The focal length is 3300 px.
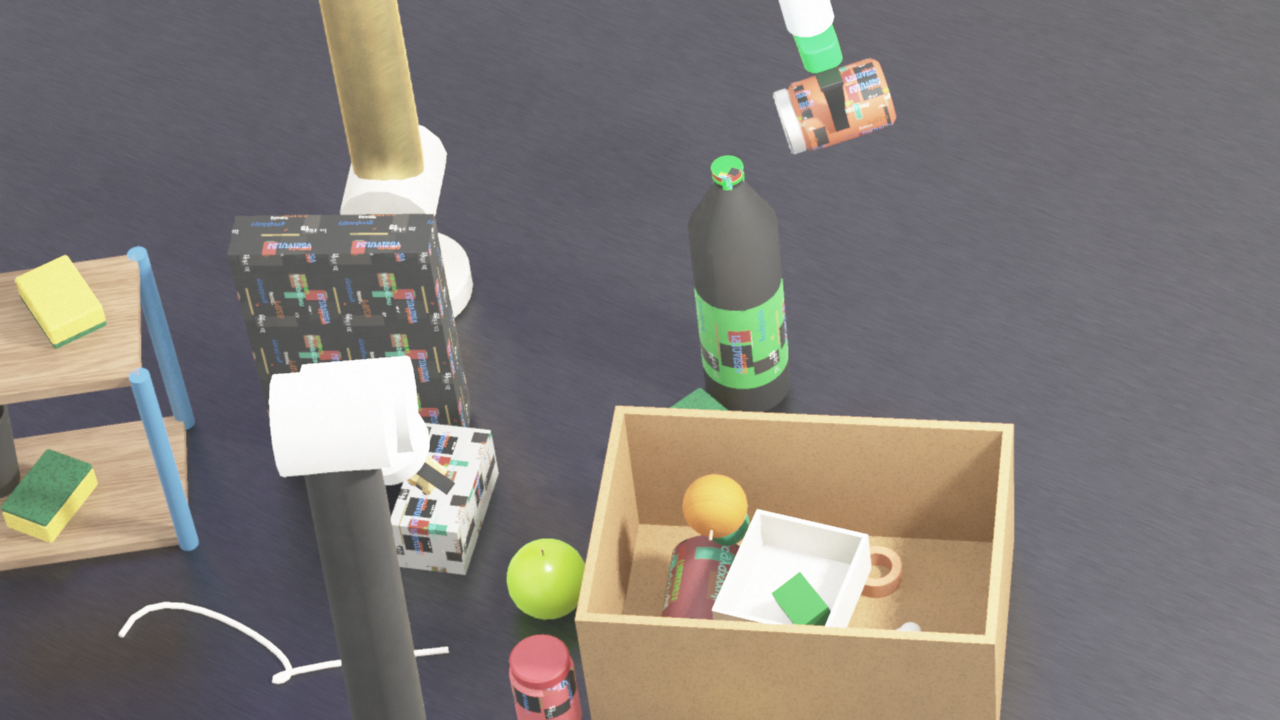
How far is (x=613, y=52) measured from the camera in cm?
375.7

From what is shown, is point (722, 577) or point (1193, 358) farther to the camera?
point (1193, 358)

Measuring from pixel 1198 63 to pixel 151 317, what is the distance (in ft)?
3.941

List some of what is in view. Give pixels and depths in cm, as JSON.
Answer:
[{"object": "block", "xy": [801, 602], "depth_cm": 304.0}]

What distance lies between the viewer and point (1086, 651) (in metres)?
3.130

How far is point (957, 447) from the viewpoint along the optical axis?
3.127 m

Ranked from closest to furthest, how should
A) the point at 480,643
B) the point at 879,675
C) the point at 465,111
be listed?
the point at 879,675 < the point at 480,643 < the point at 465,111

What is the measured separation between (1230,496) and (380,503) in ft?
3.467

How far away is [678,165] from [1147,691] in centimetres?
86.3

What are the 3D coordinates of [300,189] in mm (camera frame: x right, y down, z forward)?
(-376, -189, 3650)

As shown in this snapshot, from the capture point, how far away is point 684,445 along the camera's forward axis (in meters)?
3.180

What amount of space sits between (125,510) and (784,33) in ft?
3.140

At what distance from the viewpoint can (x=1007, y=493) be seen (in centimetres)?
304.9

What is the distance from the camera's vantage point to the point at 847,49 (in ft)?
12.223

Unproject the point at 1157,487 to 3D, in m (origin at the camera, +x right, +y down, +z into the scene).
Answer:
(0.511, 0.126, 3.257)

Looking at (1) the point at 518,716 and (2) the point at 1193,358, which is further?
(2) the point at 1193,358

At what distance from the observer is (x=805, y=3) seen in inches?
123.45

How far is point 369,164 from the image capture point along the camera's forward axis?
131.45 inches
